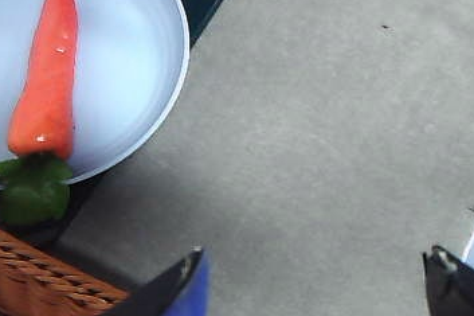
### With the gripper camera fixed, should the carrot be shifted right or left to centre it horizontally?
right

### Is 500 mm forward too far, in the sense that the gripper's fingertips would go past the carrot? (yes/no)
yes

